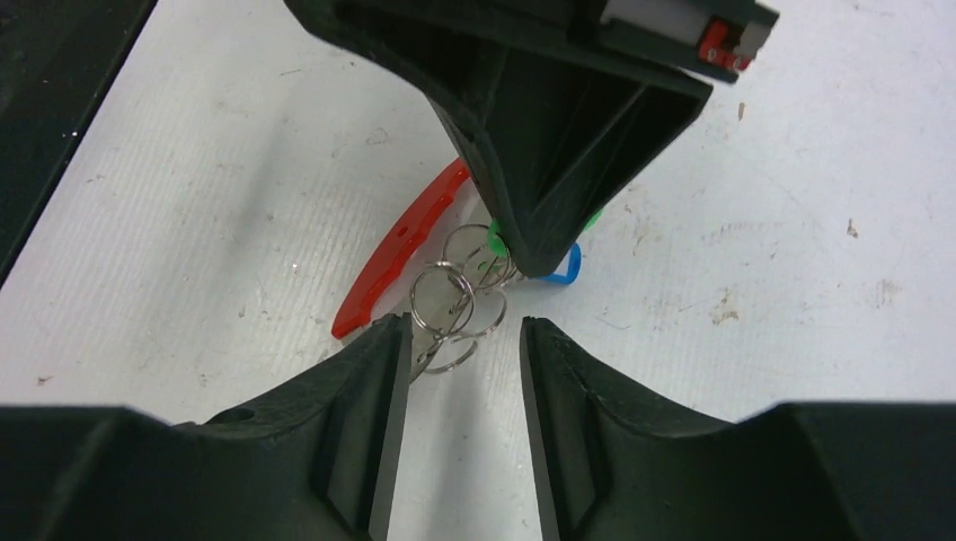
(1) I'm aiming for the red strap near <409, 231>: left or right from here?
Solution: Left for the red strap near <409, 231>.
(2) How far forward of the tool tip is the red strap near <409, 231>, along the tool axis, in cm?
Solution: Approximately 8.4 centimetres.
